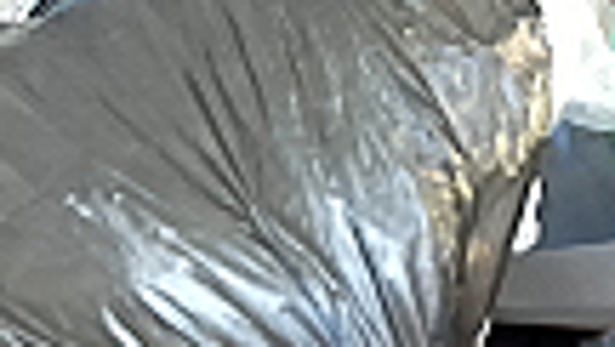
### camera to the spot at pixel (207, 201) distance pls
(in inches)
4.9

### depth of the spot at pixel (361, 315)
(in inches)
4.6

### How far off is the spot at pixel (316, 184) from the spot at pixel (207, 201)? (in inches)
1.1

